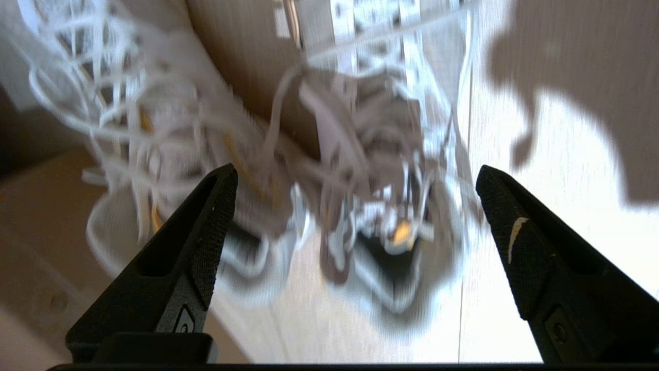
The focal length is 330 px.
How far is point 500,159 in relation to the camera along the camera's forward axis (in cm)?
26.0

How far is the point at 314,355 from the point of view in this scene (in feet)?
1.43

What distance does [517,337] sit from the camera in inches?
14.09

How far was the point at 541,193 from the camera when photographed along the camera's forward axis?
0.27 metres

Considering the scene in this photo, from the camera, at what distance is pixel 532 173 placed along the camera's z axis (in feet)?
0.86

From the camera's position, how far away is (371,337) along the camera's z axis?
0.41 m

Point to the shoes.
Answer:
(360, 206)

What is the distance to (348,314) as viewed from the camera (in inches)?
15.62
